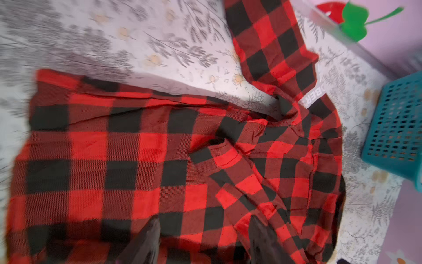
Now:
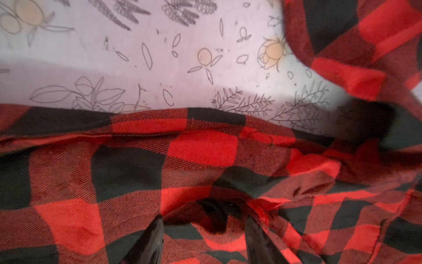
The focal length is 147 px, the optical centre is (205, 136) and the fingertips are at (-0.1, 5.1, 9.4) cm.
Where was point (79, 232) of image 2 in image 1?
[154, 151]
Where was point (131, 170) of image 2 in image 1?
[183, 120]
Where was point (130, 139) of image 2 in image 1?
[183, 105]
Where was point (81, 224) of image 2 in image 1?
[156, 147]
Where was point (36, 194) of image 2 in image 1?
[142, 127]
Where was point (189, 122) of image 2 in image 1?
[207, 101]
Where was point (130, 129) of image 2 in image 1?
[184, 101]
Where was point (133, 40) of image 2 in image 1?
[187, 71]
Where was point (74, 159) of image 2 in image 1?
[161, 112]
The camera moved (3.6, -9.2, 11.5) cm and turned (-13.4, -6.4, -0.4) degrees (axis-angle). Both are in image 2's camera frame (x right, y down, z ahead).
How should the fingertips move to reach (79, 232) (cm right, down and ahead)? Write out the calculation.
In image 1: (154, 151)
Lens distortion: small
Without the rotation = (154, 151) rotated by (13.4, 6.4, 0.4) degrees = (172, 116)
Disparity in y = 116 - 232 = -116 px
Pixels from centre = 116 - 136 = -20 px
Depth = (focal length * move down - pixels from centre * move ahead) / disparity = (147 * (-9.2) - (-20) * 11.5) / (-116) = (-1352.4 - (-230)) / (-116) = -1122.4 / (-116) = 9.7 cm
Right of the camera ~ -8.3 cm
Down from the camera ~ 5.8 cm
Offset = (right, down, depth) - fingertips = (-8.3, 5.8, 9.7) - (-0.1, 5.1, 9.4) = (-8.2, 0.7, 0.3) cm
Between the fingers? no
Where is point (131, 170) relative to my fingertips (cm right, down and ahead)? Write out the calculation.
In image 1: (183, 120)
Lens distortion: small
Without the rotation = (183, 120) rotated by (13.4, 6.4, 0.4) degrees = (199, 84)
Disparity in y = 84 - 170 = -86 px
Pixels from centre = 84 - 136 = -52 px
Depth = (focal length * move down - pixels from centre * move ahead) / disparity = (147 * (-9.2) - (-52) * 11.5) / (-86) = (-1352.4 - (-598)) / (-86) = -754.4 / (-86) = 8.8 cm
Right of the camera ~ -4.4 cm
Down from the camera ~ 1.8 cm
Offset = (right, down, depth) - fingertips = (-4.4, 1.8, 8.8) - (-0.1, 5.1, 9.4) = (-4.3, -3.3, -0.6) cm
Between the fingers? no
